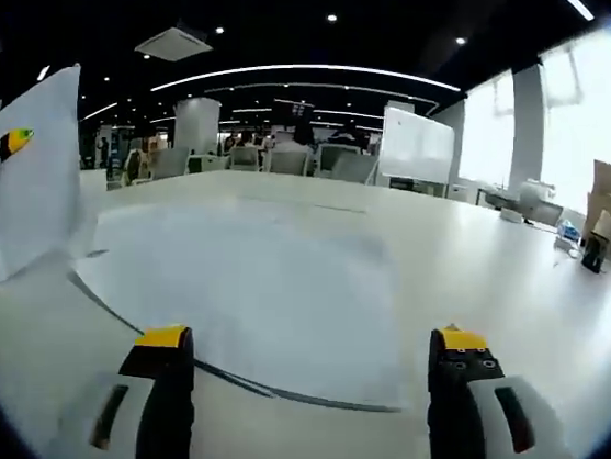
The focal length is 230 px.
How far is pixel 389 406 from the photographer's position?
0.09 metres

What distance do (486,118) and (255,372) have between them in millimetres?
4335

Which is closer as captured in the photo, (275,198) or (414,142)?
(275,198)

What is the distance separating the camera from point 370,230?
367mm

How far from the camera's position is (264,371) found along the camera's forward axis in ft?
0.34

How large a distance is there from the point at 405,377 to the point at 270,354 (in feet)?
0.26

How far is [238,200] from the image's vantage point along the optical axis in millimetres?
486

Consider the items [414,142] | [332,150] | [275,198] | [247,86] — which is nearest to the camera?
[275,198]

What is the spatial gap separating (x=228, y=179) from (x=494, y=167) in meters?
3.55

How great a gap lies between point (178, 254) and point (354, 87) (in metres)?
5.53

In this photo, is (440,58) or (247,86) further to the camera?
(247,86)

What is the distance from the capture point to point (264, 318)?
0.485 feet

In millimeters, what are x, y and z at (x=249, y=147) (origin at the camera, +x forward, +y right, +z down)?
(3423, -889, -1290)

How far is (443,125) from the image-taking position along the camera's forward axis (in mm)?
1790

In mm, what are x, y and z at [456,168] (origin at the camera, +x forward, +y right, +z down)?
(3688, 2939, -1188)

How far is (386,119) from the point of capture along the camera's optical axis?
1649 mm

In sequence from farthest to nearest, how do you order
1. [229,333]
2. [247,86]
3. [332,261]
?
[247,86] > [332,261] > [229,333]

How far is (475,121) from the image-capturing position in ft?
9.74

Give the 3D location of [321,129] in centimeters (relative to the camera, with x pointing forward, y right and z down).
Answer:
(504.0, 37.6, -234.8)

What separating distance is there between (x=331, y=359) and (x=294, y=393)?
3.2 cm

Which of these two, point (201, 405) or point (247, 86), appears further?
point (247, 86)

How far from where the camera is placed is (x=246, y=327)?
0.14 meters

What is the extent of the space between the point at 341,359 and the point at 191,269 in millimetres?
156
